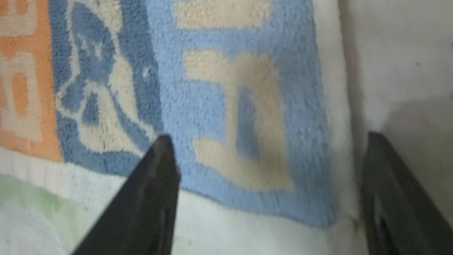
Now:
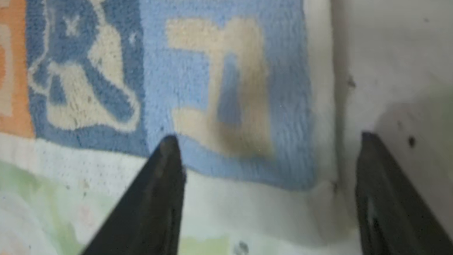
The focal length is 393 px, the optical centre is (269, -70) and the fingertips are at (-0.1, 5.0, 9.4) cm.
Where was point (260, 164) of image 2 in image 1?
[280, 198]
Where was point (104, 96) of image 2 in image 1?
[125, 125]
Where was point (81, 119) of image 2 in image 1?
[109, 143]
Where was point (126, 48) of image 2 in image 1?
[139, 83]
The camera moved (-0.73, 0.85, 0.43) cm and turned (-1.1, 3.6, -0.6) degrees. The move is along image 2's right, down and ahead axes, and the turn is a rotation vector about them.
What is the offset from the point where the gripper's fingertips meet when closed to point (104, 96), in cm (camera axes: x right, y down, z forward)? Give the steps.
In image 1: (125, 125)
Lens distortion: small, but non-square pixels can throw off triangulation
Depth by eye ≈ 13.7 cm
Right of the camera ≈ -5.7 cm
Down from the camera ≈ 5.4 cm
Offset = (right, down, depth) - fingertips = (-5.7, 5.4, 13.7) - (-0.1, 5.0, 9.4) = (-5.6, 0.4, 4.3) cm
Between the fingers? no
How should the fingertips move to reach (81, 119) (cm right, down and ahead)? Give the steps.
In image 1: (109, 143)
Lens distortion: small, but non-square pixels can throw off triangulation
Depth by eye ≈ 14.4 cm
Right of the camera ≈ -6.9 cm
Down from the camera ≈ 6.4 cm
Offset = (right, down, depth) - fingertips = (-6.9, 6.4, 14.4) - (-0.1, 5.0, 9.4) = (-6.8, 1.4, 5.0) cm
Between the fingers? no
